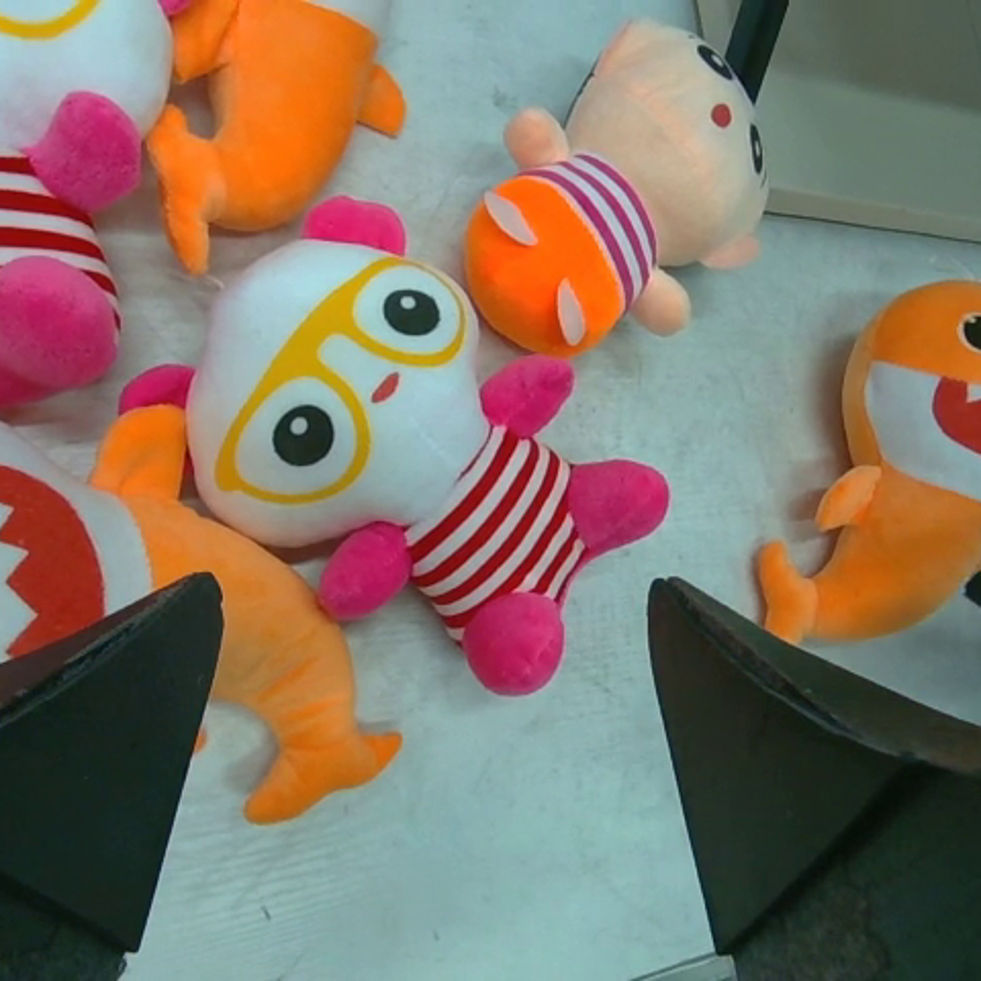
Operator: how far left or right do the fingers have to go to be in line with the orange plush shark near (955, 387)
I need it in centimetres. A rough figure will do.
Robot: right by 25
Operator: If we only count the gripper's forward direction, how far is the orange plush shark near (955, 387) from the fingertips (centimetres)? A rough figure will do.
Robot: 22
